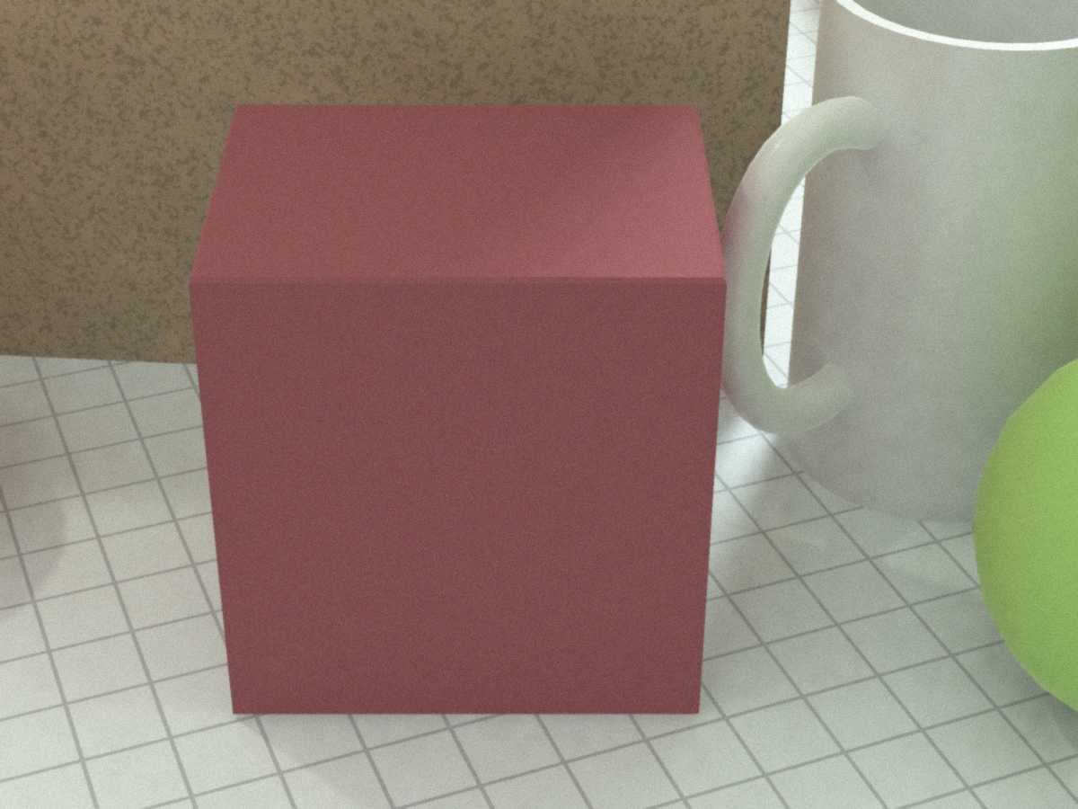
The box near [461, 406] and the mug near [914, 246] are 11.0 centimetres apart.
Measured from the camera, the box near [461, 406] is 35.0 centimetres away.
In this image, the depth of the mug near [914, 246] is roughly 40.8 centimetres.
